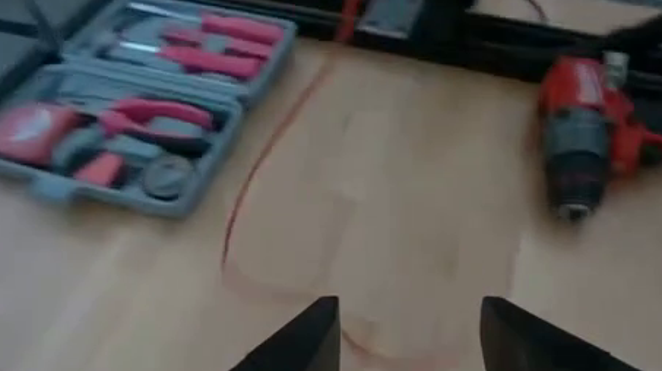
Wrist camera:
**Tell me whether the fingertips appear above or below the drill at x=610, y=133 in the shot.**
below

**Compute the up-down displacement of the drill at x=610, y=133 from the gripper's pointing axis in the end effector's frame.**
5 millimeters up

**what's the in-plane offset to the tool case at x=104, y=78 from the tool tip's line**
256 millimeters left, 46 millimeters up

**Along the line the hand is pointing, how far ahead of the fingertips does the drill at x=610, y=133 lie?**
284 millimeters

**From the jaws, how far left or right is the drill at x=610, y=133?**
181 millimeters right

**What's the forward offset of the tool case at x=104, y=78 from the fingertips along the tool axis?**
362 millimeters

